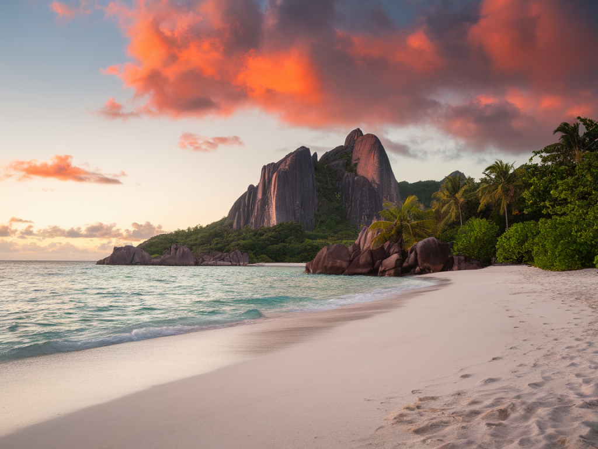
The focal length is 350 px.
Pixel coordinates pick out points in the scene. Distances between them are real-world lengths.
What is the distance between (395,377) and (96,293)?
53.5 ft

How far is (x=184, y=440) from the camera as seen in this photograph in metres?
2.33

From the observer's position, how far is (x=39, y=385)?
12.9 feet

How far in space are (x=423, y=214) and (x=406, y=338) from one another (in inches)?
1480

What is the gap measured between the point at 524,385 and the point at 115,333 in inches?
284

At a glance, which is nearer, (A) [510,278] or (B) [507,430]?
(B) [507,430]

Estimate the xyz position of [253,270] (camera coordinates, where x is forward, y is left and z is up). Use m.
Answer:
(55.03, 7.23, -7.32)

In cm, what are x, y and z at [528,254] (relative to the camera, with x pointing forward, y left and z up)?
(2683, -1762, -227)

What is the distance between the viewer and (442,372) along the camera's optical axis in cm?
339

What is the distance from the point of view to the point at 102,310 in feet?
35.0

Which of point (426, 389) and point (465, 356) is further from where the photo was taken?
point (465, 356)

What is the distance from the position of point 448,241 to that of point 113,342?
1695 inches

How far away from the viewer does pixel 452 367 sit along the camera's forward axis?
3520 mm

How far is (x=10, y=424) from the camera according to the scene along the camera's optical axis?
9.43 feet

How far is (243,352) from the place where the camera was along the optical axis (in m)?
5.20

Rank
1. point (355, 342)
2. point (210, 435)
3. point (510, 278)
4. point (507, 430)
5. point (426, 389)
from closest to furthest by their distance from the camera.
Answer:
point (507, 430) < point (210, 435) < point (426, 389) < point (355, 342) < point (510, 278)

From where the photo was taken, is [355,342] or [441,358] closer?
[441,358]

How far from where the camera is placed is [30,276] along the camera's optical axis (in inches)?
1309

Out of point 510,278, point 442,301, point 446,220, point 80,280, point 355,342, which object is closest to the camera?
point 355,342

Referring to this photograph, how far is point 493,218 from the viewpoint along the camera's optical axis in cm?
4216

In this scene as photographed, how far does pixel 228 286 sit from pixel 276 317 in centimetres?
1286

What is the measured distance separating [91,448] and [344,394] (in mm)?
1890

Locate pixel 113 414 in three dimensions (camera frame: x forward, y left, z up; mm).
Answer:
(2959, 1572, -1611)
